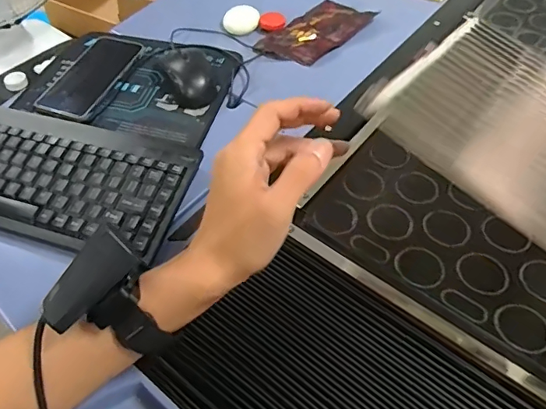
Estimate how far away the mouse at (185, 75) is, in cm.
60.3
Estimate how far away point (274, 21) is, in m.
0.735
